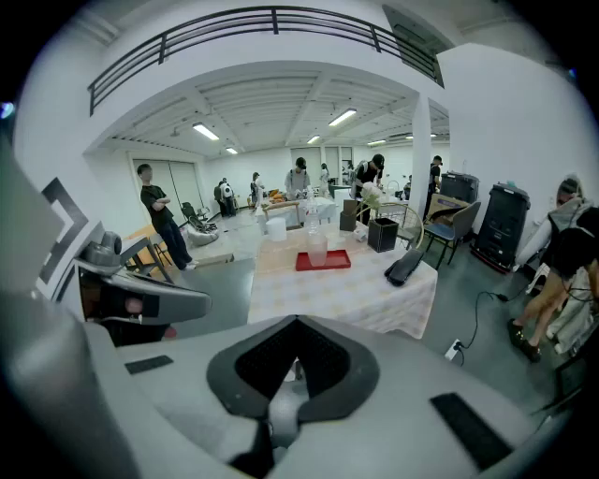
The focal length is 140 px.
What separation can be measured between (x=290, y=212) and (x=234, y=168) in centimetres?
408.0

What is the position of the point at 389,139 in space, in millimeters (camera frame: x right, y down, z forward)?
(3423, -3944, 4112)

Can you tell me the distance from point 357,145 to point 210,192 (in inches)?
237.73

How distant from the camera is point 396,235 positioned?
0.497 m

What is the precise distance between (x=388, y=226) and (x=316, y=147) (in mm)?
5640

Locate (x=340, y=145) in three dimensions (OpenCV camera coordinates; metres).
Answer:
(1.567, -3.793, 4.707)

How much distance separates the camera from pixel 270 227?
27.97 inches

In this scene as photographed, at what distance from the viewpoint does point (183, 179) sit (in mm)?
3626

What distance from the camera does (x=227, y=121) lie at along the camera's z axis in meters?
2.378

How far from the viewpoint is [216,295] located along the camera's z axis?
54.73 inches

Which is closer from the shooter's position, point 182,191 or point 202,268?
point 202,268

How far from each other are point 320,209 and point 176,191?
168.31 inches

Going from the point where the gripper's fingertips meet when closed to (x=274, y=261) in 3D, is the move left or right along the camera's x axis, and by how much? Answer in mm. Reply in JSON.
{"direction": "left", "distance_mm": 94}

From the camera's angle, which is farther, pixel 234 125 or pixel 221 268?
pixel 234 125

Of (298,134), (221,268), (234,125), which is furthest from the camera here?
(298,134)

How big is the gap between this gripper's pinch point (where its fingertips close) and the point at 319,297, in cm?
28.8

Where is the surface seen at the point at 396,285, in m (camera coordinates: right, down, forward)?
(0.283, 0.124, 0.358)

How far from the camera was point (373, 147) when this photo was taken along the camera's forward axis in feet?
15.485

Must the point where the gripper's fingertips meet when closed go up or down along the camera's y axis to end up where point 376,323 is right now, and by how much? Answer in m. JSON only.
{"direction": "down", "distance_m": 0.185}

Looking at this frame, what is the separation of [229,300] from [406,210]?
2.903 meters

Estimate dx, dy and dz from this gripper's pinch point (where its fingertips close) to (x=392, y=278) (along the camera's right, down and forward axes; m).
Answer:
(0.275, 0.048, 0.253)

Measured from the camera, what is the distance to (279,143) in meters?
4.569

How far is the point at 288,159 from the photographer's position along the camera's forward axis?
4.871 meters

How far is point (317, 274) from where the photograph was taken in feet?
1.516

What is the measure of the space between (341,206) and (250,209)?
11.207ft

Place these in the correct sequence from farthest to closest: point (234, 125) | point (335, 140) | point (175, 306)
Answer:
1. point (335, 140)
2. point (234, 125)
3. point (175, 306)

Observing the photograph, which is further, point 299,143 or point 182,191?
point 299,143
